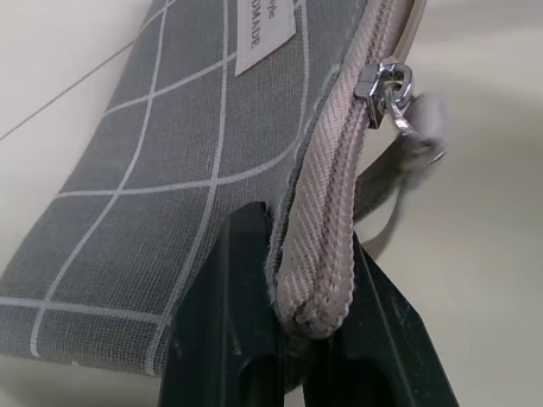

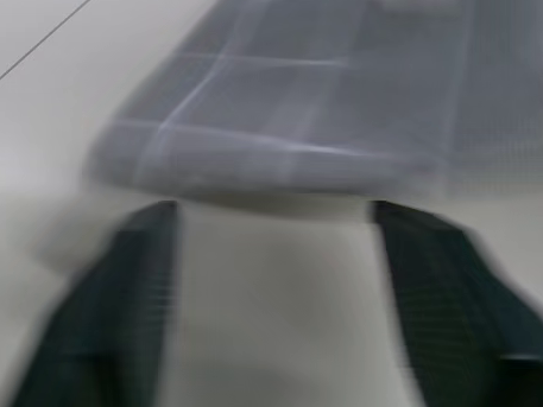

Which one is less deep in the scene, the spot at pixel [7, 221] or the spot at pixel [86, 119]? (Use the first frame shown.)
spot at pixel [7, 221]

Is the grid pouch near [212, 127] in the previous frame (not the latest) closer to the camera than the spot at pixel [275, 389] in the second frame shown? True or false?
false

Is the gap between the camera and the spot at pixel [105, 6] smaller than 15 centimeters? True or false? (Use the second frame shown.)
false

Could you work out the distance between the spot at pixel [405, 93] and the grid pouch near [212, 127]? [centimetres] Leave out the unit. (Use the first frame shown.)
6.6

